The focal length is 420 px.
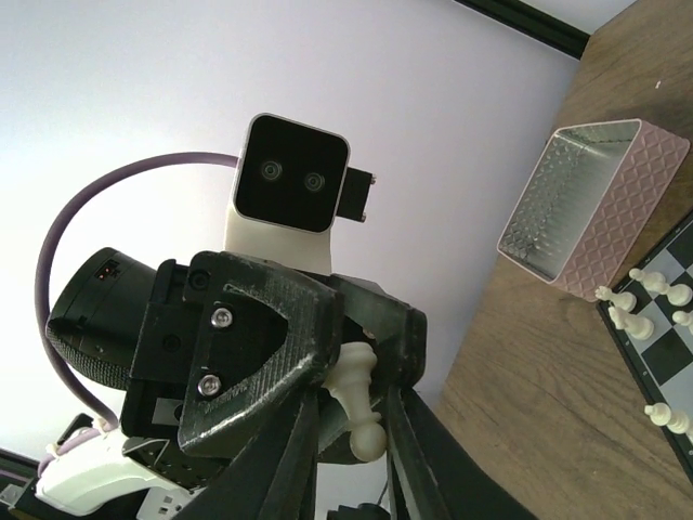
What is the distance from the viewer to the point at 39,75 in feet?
2.245

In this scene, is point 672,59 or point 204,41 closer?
point 672,59

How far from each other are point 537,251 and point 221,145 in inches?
20.41

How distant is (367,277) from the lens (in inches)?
28.91

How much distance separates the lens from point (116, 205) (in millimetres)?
700

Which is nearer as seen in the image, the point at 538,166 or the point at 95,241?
the point at 538,166

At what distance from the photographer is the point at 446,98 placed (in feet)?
2.382

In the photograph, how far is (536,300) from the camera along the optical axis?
51.8cm

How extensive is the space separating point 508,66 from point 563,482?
2.135 feet

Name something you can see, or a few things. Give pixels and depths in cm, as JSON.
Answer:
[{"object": "cream-white pawn", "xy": [357, 390], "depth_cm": 9.2}]

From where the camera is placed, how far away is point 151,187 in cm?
70.0

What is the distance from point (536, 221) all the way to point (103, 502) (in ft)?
1.892

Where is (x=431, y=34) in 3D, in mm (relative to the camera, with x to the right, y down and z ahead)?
(149, -387, 719)

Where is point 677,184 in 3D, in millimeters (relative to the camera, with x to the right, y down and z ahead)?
(298, -67, 374)

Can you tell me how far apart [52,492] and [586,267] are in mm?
523

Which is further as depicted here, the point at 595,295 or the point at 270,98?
the point at 270,98

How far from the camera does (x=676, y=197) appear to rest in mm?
369

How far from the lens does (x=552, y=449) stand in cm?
39.3
